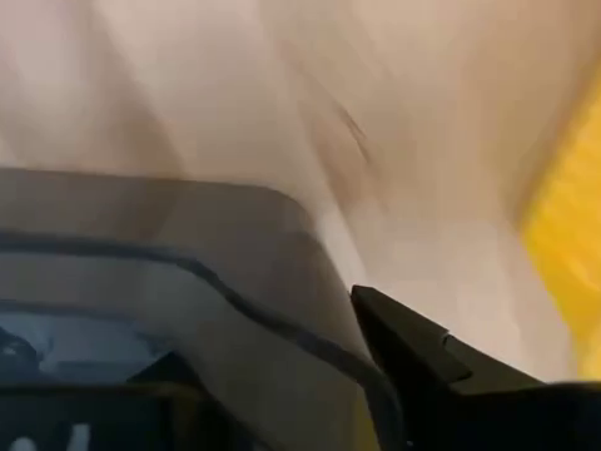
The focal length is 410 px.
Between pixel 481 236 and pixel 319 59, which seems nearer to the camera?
pixel 319 59

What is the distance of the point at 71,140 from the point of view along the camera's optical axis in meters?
0.129

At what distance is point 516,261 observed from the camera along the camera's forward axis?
154 millimetres

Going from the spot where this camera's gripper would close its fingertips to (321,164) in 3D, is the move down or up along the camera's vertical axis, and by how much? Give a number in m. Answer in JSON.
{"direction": "up", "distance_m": 0.040}

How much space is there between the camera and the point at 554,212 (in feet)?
0.449

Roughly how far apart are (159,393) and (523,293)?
0.522 ft

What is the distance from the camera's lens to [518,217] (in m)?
0.147

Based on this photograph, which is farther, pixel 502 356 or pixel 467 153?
pixel 502 356

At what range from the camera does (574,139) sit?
13.3 centimetres

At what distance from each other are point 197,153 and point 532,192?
115 millimetres

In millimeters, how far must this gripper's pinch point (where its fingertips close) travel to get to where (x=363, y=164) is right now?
51

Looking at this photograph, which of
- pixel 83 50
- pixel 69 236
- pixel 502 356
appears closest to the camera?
pixel 83 50

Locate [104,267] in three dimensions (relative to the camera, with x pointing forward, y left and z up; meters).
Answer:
(0.143, 0.071, -0.015)

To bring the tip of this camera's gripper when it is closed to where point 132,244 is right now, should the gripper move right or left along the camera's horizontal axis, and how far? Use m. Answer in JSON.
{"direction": "left", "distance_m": 0.063}

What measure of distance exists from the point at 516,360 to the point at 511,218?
6.8cm

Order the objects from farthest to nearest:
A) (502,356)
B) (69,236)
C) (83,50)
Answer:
1. (502,356)
2. (69,236)
3. (83,50)

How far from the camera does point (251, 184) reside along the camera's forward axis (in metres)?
0.138

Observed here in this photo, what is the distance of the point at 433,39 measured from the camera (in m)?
0.121

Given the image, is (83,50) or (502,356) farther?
(502,356)

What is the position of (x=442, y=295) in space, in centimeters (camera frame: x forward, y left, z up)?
(16.1, -5.5, -2.7)

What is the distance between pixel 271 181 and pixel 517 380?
0.095 meters

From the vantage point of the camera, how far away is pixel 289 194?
140 mm

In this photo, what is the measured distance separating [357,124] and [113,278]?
0.101 metres

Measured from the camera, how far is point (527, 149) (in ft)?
0.448

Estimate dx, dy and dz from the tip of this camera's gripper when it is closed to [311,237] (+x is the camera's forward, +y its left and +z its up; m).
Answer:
(0.035, 0.000, 0.015)

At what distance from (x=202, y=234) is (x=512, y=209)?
108mm

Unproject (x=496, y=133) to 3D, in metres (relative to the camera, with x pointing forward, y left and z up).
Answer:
(0.134, -0.062, 0.029)
